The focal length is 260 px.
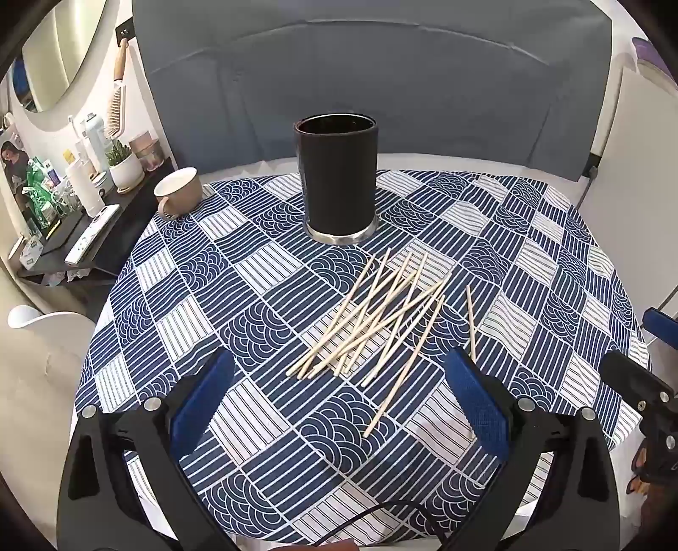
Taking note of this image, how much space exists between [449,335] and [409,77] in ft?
1.584

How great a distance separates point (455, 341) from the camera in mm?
272

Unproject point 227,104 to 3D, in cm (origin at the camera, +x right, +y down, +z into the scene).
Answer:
(-23.8, -36.9, 43.4)

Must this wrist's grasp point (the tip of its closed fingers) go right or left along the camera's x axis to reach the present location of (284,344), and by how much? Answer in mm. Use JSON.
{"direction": "left", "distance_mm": 61}

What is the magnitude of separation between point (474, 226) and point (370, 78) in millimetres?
350

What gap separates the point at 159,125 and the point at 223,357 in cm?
65.4

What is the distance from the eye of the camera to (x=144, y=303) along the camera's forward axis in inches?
12.65

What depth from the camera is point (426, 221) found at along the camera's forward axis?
40.4 centimetres

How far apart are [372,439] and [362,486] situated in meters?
0.051

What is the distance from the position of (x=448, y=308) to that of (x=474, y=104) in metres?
0.466

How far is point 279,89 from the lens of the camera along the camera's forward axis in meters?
0.420

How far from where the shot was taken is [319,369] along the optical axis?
248 millimetres

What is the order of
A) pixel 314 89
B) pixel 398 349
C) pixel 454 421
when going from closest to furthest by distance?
pixel 454 421 → pixel 398 349 → pixel 314 89

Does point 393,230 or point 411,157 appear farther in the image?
point 411,157

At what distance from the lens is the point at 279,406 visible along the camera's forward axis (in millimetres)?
237

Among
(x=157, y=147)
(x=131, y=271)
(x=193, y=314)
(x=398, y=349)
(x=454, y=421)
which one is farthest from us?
(x=157, y=147)

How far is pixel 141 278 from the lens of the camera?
0.353 m

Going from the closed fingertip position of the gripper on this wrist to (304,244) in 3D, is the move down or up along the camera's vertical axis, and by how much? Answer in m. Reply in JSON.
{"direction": "up", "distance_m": 0.082}

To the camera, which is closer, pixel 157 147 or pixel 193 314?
pixel 193 314

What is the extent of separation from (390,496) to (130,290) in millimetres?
468

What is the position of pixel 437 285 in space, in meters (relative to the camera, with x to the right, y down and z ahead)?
(0.125, 0.012, 0.313)

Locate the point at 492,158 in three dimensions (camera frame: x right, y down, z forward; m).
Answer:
(0.390, -0.297, 0.525)

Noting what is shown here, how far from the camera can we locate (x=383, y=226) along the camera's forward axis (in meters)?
0.399

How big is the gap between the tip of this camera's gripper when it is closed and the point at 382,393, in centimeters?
14.8

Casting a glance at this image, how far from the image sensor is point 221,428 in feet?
0.719

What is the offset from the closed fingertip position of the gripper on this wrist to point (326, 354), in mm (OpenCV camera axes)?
(-12, 50, 142)
